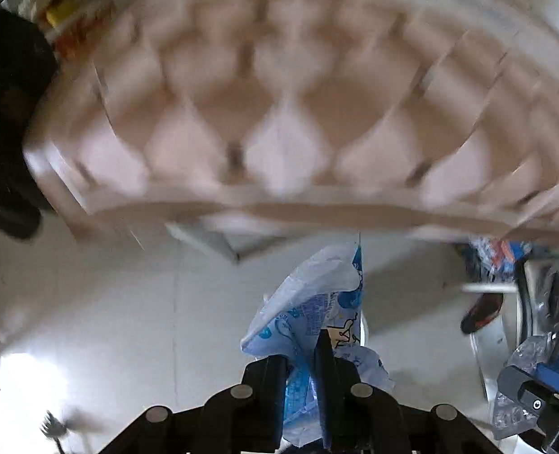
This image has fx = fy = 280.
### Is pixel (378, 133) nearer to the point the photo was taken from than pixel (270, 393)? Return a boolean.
False

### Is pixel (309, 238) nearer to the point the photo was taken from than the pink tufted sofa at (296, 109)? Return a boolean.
False

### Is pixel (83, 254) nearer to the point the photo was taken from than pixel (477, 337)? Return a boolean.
False

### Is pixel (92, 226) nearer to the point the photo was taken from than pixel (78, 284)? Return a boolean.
True

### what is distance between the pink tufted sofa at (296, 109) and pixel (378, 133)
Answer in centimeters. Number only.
5.7

